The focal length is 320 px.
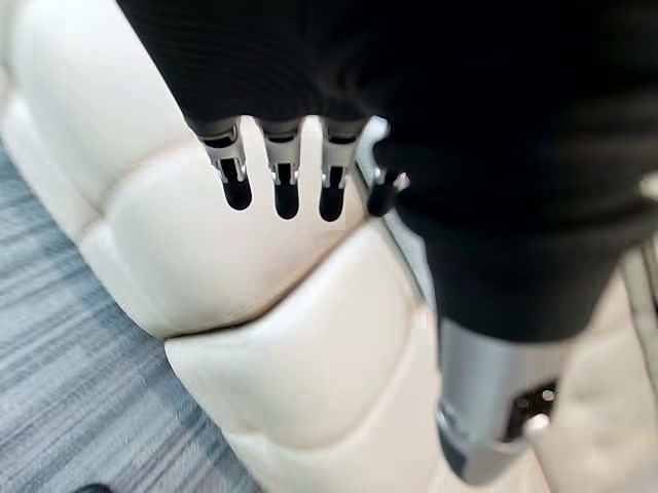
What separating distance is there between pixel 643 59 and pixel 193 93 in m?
0.089

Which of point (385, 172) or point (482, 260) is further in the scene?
point (385, 172)

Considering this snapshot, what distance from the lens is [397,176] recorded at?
0.125 metres

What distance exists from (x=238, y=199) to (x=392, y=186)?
0.092 meters

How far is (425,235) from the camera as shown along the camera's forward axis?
6.1cm

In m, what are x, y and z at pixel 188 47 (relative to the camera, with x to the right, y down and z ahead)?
(-0.030, -0.045, 0.067)

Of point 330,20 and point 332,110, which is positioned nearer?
point 330,20

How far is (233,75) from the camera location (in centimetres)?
7.4

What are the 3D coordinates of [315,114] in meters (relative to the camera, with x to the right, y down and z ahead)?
(-0.006, -0.042, 0.090)

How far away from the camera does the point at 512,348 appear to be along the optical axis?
5.9cm

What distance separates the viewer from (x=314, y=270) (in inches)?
16.77

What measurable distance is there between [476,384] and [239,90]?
87 millimetres

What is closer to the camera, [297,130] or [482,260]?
[482,260]

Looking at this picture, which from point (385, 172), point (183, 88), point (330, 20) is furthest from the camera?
point (385, 172)

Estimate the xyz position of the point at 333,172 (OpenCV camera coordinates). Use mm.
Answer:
(-1, -47, 162)

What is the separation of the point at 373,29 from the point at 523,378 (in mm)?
66

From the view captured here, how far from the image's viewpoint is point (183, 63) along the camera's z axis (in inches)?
2.83

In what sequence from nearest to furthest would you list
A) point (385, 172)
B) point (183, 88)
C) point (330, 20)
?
point (330, 20), point (183, 88), point (385, 172)

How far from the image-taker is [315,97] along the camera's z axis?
8.0 cm

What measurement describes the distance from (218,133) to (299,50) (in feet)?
0.226

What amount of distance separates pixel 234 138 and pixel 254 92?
0.194 feet

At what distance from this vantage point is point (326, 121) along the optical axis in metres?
0.120

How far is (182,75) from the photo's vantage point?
0.077 metres
